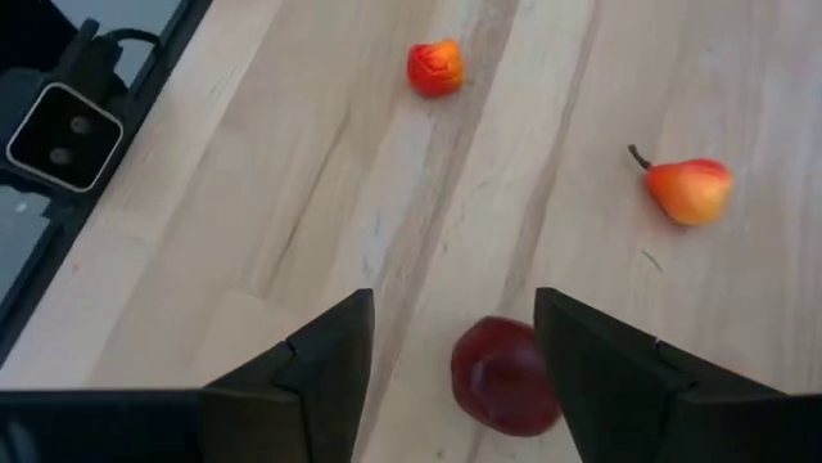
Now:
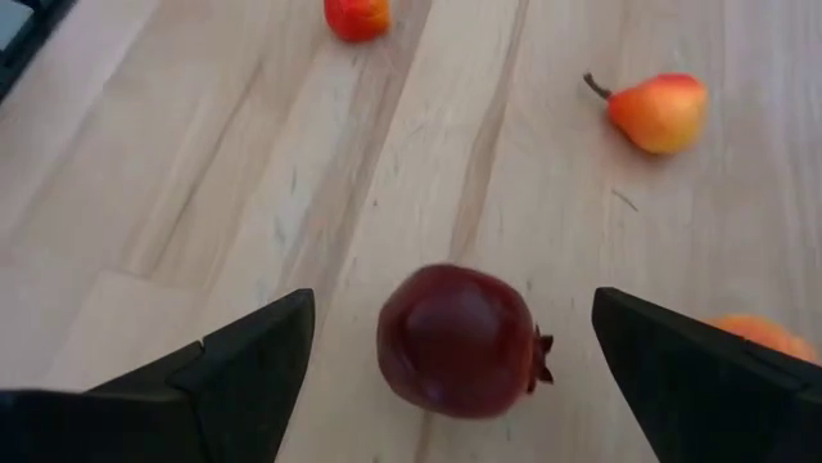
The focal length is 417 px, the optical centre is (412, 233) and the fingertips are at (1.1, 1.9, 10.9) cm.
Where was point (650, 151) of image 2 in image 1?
[678, 222]
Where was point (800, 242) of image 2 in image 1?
[797, 311]
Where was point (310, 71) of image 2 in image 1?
[391, 122]
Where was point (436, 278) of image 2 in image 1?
[500, 331]
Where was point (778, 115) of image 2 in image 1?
[797, 188]
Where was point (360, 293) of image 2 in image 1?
[431, 321]
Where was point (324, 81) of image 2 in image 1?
[403, 132]
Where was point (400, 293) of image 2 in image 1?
[470, 337]
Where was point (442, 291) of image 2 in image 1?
[505, 343]
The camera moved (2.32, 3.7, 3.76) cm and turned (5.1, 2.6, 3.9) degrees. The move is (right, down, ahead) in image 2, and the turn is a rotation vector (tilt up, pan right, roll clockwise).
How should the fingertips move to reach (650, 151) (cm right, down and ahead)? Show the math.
Match in image 1: (678, 222)
Lens distortion: small
With the camera's turn undone = (678, 222) rotated by (-5.1, -2.6, -3.9) degrees = (652, 242)
Shift in y = 242 - 151 = 91 px
Pixels from centre = 242 - 233 = 9 px
Depth = (focal length * move down - pixels from centre * move ahead) / shift = (417 * 3.7 - 9 * 3.76) / 91 = (1542.9 - 33.84) / 91 = 1509.06 / 91 = 16.6 cm
Right of the camera = (x - centre x) * depth / focal length = (650 - 412) * 16.6 / 417 = 9.5 cm
Down from the camera = (y - centre y) * depth / focal length = (151 - 233) * 16.6 / 417 = -3.3 cm
From the fingertips = (right, down, depth) - fingertips = (9.5, -3.3, 16.6) - (1.1, 1.9, 10.9) = (8.4, -5.2, 5.7) cm
Between the fingers? no
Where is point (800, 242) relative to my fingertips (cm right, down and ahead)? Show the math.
Match in image 1: (797, 311)
Lens distortion: small
With the camera's turn undone = (797, 311) rotated by (-5.1, -2.6, -3.9) degrees = (775, 321)
Shift in y = 321 - 242 = 79 px
Pixels from centre = 321 - 233 = 88 px
Depth = (focal length * move down - pixels from centre * move ahead) / shift = (417 * 3.7 - 88 * 3.76) / 79 = (1542.9 - 330.88) / 79 = 1212.02 / 79 = 15.3 cm
Right of the camera ~ 14.4 cm
Down from the camera ~ 0.3 cm
From the fingertips = (right, down, depth) - fingertips = (14.4, 0.3, 15.3) - (1.1, 1.9, 10.9) = (13.3, -1.6, 4.4) cm
Between the fingers? no
